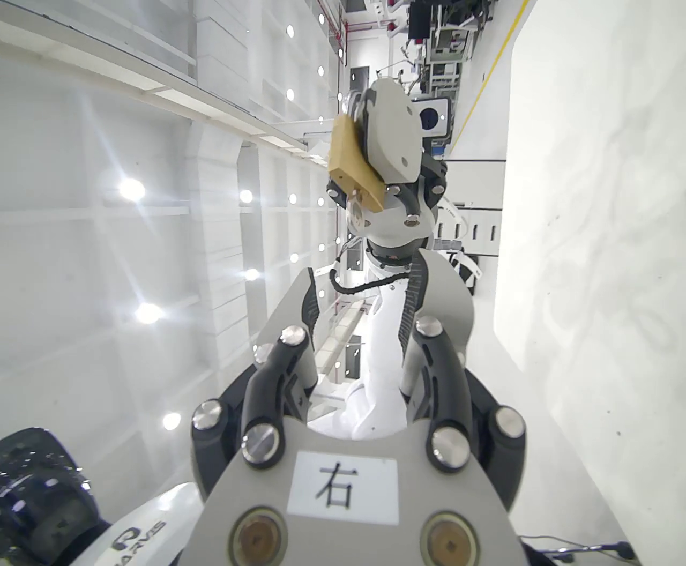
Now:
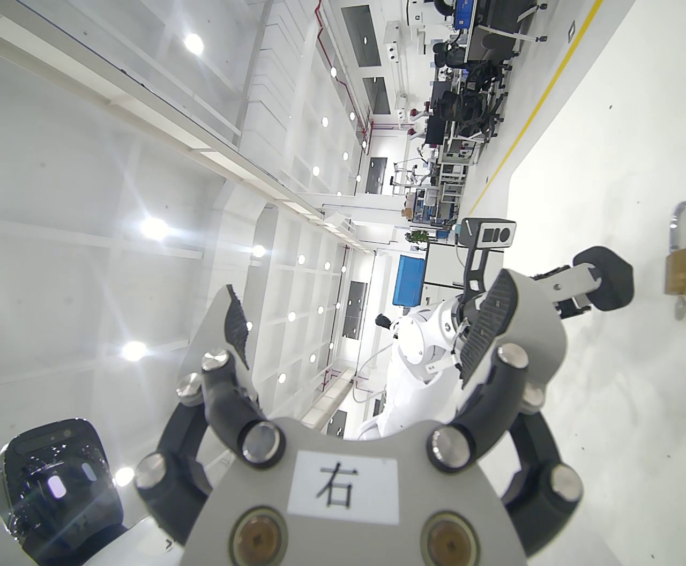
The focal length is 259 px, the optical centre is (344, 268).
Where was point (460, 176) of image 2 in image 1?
[453, 77]
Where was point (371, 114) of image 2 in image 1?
[343, 14]
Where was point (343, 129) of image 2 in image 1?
[313, 37]
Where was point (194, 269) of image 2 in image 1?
[184, 227]
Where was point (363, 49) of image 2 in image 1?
out of view
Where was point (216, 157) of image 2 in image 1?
[174, 96]
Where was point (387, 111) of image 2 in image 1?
[362, 7]
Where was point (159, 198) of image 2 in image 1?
[125, 156]
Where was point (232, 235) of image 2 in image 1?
[214, 183]
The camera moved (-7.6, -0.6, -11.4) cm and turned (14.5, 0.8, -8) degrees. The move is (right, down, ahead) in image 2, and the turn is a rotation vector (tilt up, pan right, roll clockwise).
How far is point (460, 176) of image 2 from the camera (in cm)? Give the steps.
Same point in image 1: (453, 77)
Lens distortion: small
Corrected for the turn = (453, 77) rotated by (-14.5, -0.8, 8) degrees = (453, 178)
Disparity in x = 453 - 460 = -7 px, too small to triangulate
Depth ~ 568.2 cm
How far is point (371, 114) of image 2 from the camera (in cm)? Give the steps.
Same point in image 1: (343, 14)
Lens distortion: too large to triangulate
Depth ~ 772.2 cm
